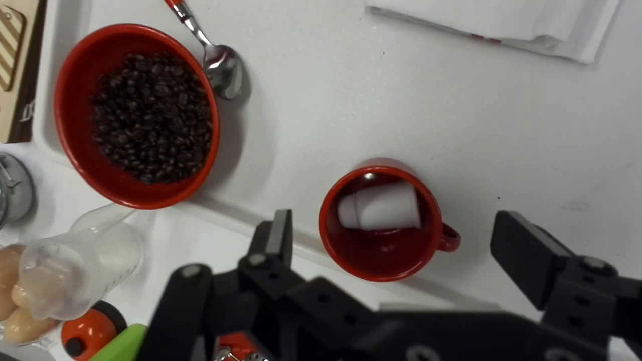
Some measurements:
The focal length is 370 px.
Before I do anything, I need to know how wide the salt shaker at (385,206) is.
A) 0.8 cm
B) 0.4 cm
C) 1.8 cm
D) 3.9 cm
D
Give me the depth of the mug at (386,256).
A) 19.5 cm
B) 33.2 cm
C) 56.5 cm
B
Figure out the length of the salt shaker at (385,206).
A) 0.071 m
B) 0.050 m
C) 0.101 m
A
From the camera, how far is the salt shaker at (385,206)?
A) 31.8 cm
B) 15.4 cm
A
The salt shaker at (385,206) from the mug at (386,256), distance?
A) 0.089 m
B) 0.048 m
B
